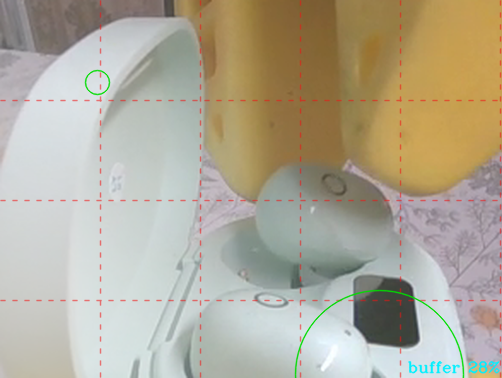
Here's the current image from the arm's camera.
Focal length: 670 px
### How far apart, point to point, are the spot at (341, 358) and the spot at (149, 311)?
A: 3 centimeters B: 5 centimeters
A

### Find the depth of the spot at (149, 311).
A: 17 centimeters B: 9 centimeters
B

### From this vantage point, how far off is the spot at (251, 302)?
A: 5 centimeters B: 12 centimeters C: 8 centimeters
C

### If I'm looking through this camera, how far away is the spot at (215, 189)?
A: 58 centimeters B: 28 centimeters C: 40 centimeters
A

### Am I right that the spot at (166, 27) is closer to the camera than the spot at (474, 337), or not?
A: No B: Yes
B

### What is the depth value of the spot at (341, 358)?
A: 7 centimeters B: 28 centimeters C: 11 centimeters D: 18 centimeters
A

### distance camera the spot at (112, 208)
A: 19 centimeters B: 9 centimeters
B

